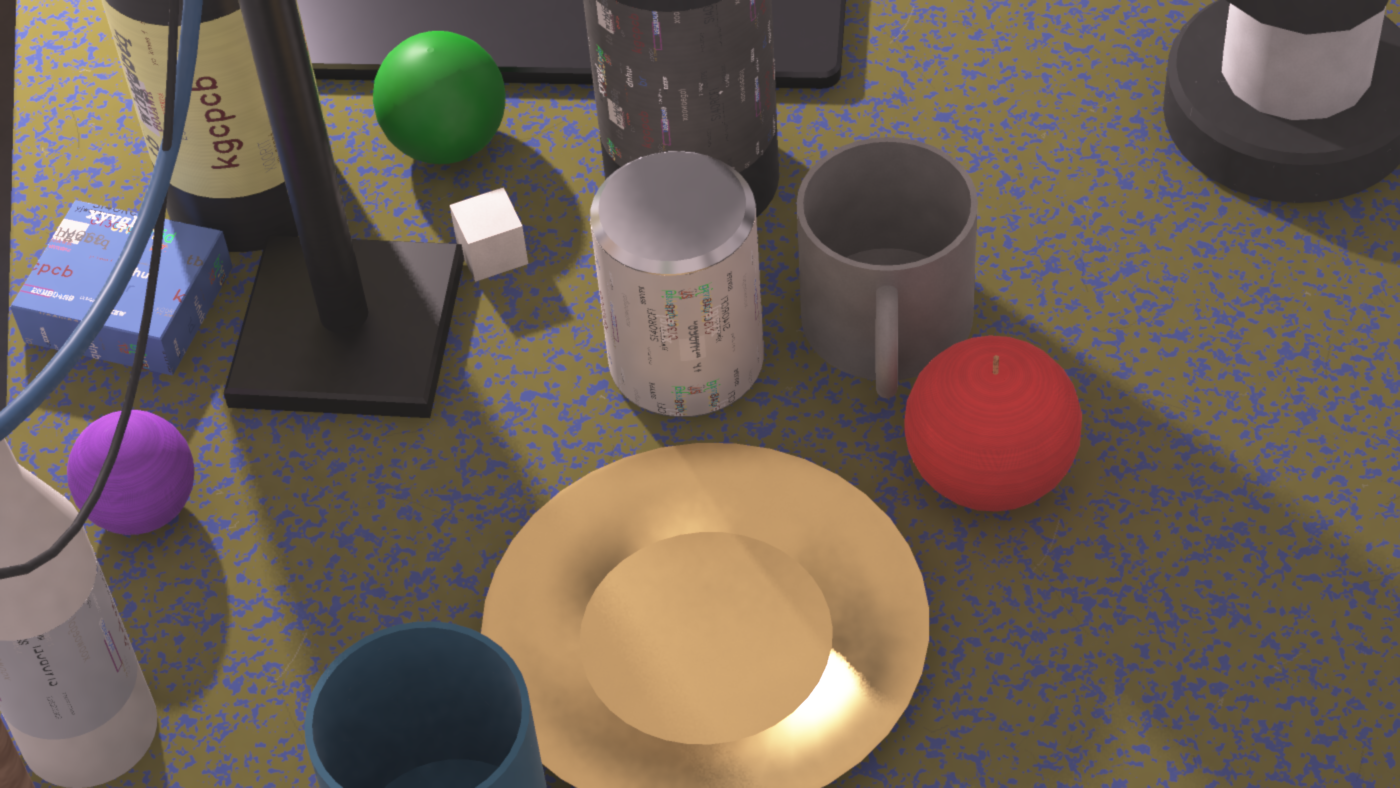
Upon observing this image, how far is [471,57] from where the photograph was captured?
132.9 centimetres

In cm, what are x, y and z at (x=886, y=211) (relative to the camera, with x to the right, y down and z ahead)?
(9.0, -8.8, 129.0)

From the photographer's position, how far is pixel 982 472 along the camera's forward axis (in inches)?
45.96

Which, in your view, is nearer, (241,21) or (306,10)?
(241,21)

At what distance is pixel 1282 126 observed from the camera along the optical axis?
1.305 metres

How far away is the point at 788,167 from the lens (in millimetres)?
1354

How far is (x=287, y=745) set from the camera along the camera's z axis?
1.158m

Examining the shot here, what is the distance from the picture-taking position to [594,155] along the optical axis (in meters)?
1.367

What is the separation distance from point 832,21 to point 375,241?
27.1cm

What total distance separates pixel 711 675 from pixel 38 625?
0.945 ft

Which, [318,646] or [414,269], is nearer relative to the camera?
[318,646]

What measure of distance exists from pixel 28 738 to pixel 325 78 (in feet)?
1.408

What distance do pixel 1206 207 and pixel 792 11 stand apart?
0.244 m

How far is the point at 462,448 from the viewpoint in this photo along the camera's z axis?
1253 millimetres

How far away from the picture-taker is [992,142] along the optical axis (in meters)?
1.357

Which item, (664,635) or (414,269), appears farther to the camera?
(414,269)

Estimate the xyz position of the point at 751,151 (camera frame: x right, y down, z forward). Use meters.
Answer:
(0.025, -0.117, 1.295)
